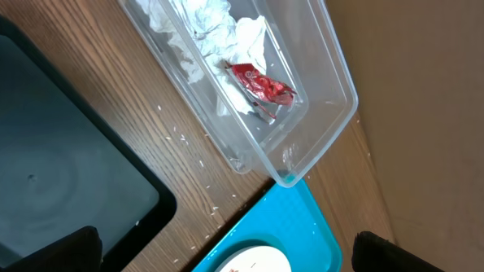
<question>How far must the jaws travel forward to reach the level of the red foil wrapper?
A: 317 millimetres B: 80 millimetres C: 160 millimetres</question>
<answer>A</answer>
<question>How far do I need to slide sideways to line up with the red foil wrapper?
A: 61 millimetres to the right B: 61 millimetres to the left</question>
<answer>A</answer>
